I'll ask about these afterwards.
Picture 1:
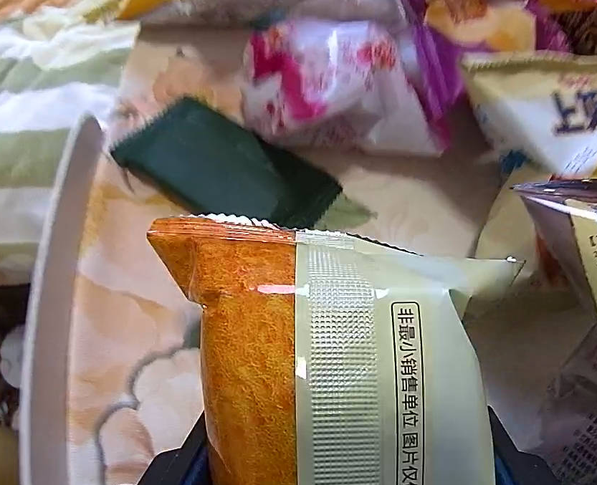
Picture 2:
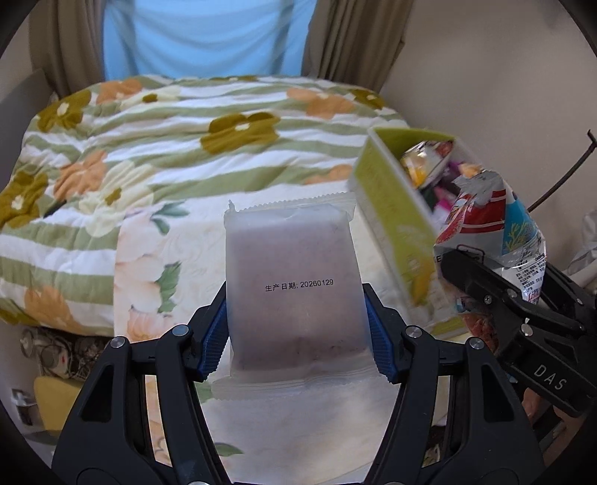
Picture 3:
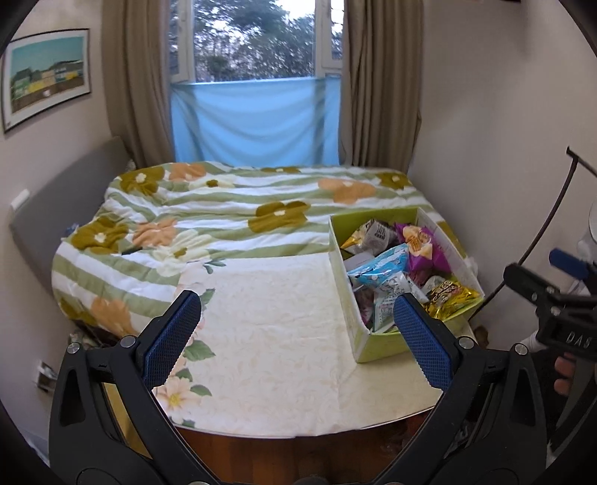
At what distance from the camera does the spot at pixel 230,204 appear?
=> 110.1 cm.
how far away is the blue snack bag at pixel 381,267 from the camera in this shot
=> 35.1 cm.
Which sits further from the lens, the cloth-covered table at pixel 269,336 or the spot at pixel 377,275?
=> The cloth-covered table at pixel 269,336.
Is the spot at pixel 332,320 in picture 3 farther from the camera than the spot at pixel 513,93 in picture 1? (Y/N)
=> Y.
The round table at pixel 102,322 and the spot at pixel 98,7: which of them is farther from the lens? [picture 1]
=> The spot at pixel 98,7.
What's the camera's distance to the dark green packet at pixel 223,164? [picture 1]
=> 19.5 cm.
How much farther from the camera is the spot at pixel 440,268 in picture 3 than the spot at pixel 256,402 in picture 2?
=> 20.9 cm.
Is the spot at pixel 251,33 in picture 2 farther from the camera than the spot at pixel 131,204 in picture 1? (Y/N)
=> Y.
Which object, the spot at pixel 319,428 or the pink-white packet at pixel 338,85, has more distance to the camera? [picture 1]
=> The pink-white packet at pixel 338,85.
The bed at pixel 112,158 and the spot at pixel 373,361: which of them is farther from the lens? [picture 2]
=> The bed at pixel 112,158.
